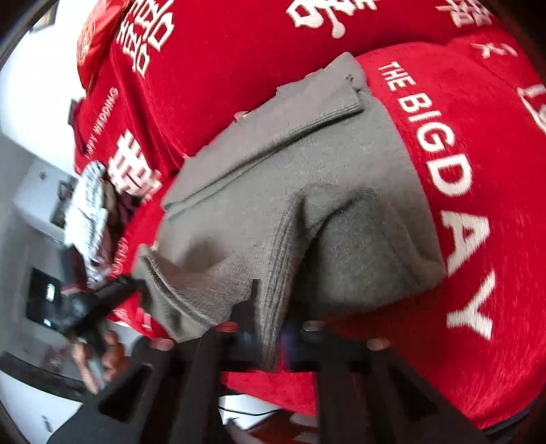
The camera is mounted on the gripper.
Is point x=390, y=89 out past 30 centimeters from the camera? no
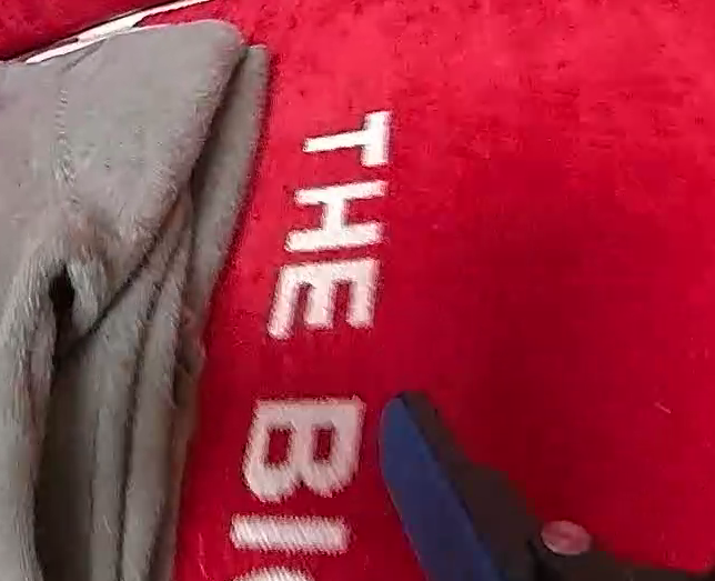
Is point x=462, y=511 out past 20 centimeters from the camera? no
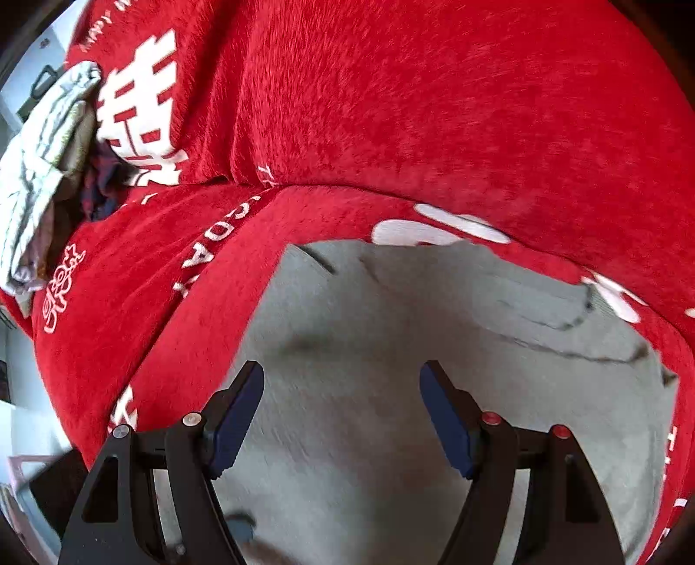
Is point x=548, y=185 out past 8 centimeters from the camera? yes
